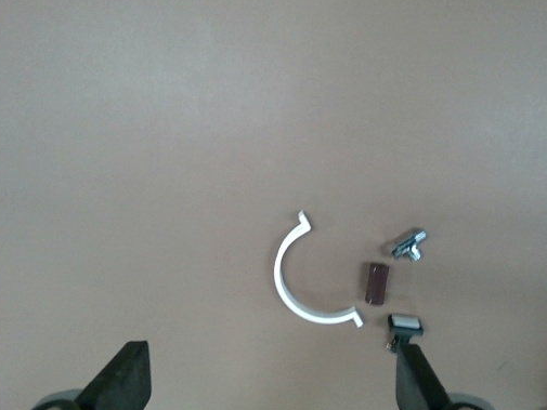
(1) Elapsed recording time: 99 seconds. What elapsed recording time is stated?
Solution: The stated elapsed recording time is 99 seconds.
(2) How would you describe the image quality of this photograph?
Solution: The image is somewhat soft and grainy, with muted lighting.
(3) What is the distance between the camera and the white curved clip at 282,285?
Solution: about 25.6 in
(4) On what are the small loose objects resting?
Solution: A plain, greyish-beige surface
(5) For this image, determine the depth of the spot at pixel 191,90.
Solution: about 24.8 in
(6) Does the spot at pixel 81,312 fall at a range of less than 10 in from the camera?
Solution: no
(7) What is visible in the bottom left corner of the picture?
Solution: A black gripper finger
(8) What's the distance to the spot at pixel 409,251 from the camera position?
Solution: about 24.4 in
